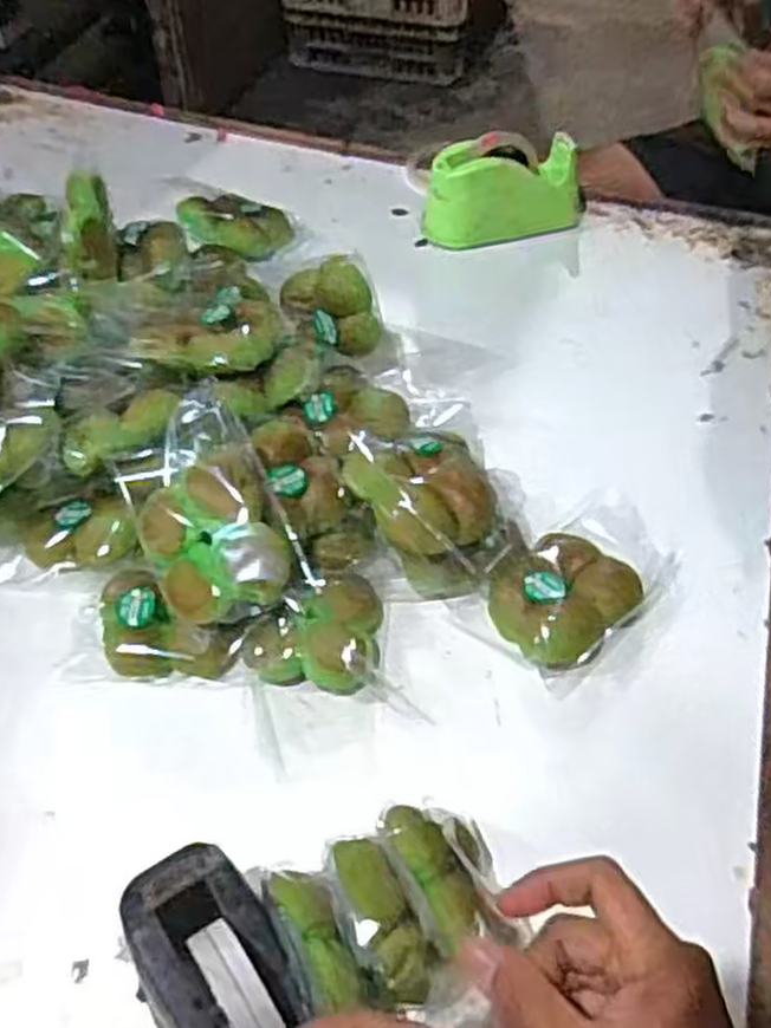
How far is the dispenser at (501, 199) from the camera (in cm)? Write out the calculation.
Edges: (424, 200), (583, 201)
Real span: about 20.2 cm
Apparent span = sqrt((583 - 424)^2 + (201 - 200)^2) = 159 px
Focal length: about 920 px
Distance from the camera = focal length * real span / apparent span = 920 * 20.2 / 159 = 116.9 cm
